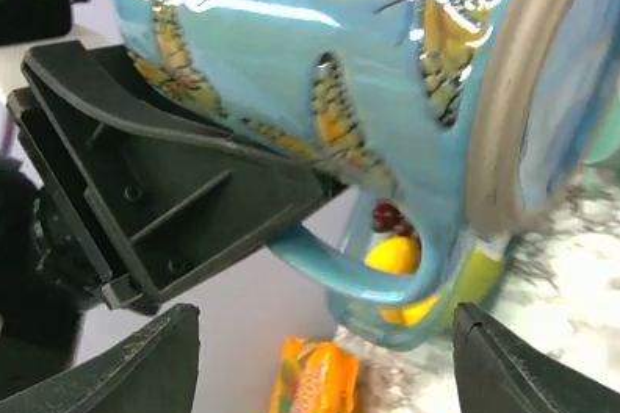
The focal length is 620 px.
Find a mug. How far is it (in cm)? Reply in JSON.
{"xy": [414, 27], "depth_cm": 11.2}
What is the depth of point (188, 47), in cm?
14.5
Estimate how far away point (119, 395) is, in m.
0.097
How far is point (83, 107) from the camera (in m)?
0.197
